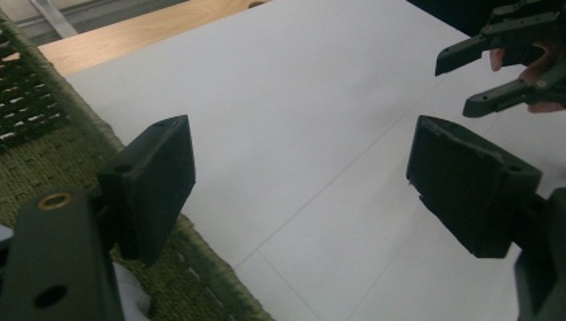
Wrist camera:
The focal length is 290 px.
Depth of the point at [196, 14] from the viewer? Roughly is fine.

0.48 meters

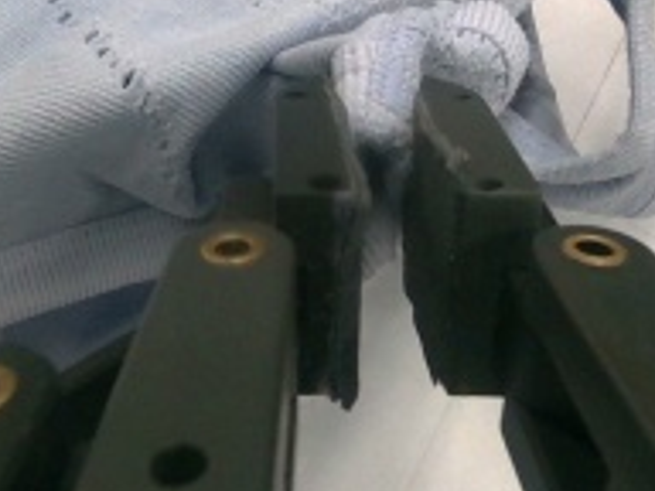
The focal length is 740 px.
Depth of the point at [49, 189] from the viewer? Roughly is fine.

0.12 meters

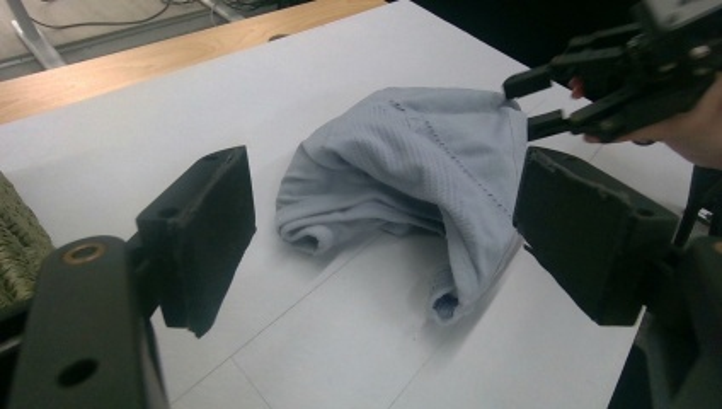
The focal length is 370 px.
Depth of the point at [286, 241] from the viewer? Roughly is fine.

0.29 meters

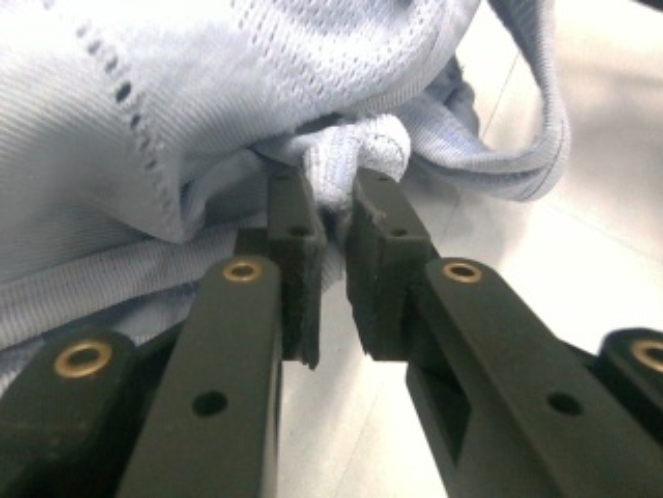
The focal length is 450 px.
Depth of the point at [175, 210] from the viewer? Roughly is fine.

0.10 meters

